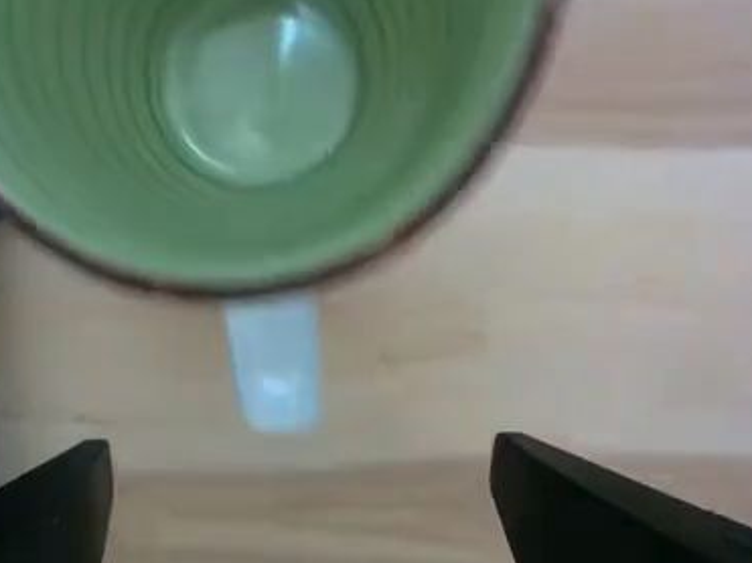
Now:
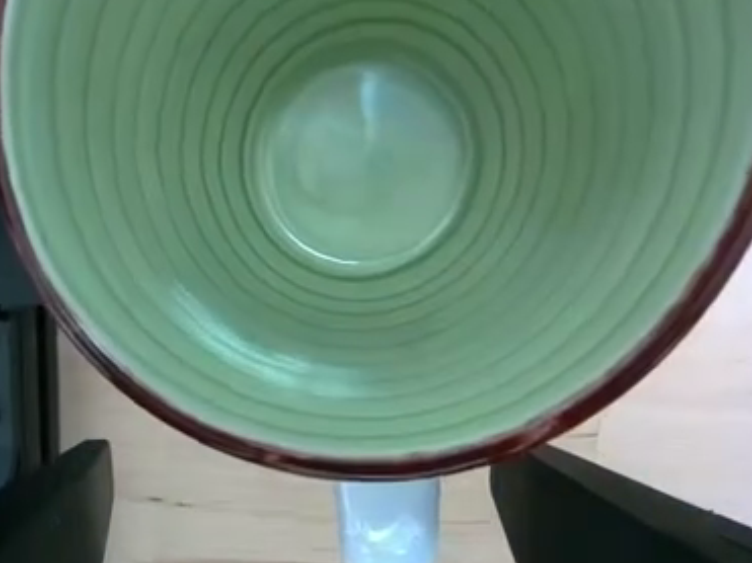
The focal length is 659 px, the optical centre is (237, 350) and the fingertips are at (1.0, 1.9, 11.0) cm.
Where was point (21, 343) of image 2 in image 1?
out of view
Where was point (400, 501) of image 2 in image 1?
[286, 343]
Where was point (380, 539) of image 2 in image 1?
[275, 388]
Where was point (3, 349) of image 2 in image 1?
out of view
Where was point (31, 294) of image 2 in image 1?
out of view
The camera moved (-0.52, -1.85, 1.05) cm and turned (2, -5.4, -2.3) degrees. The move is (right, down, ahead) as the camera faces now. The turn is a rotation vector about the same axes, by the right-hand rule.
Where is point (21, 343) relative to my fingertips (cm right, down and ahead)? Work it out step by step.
In image 1: out of view, so can't triangulate
Depth ≈ 17.7 cm
Right of the camera = (x − centre x) × depth / focal length = (21 − 237) × 17.7 / 659 = -5.8 cm
Down from the camera = (y − centre y) × depth / focal length = (343 − 350) × 17.7 / 659 = -0.2 cm
Offset = (right, down, depth) − fingertips = (-5.8, -0.2, 17.7) − (1.0, 1.9, 11.0) = (-6.8, -2.1, 6.7) cm
Between the fingers? no
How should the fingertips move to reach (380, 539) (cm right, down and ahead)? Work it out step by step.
In image 1: (275, 388)
Lens distortion: small
Without the rotation = (275, 388) rotated by (-2, 5.4, 2.3) degrees = (336, 414)
Parallax in y = 414 − 539 = -125 px
Pixels from centre = 414 − 350 = 64 px
Depth = (focal length × move down − pixels from centre × move ahead) / parallax = (659 × (-1.85) − 64 × 1.05) / (-125) = (-1219.15 − 67.2) / (-125) = -1286.35 / (-125) = 10.3 cm
Right of the camera = (x − centre x) × depth / focal length = (380 − 237) × 10.3 / 659 = 2.2 cm
Down from the camera = (y − centre y) × depth / focal length = (539 − 350) × 10.3 / 659 = 3.0 cm
Offset = (right, down, depth) − fingertips = (2.2, 3.0, 10.3) − (1.0, 1.9, 11.0) = (1.2, 1.1, -0.7) cm
Between the fingers? yes
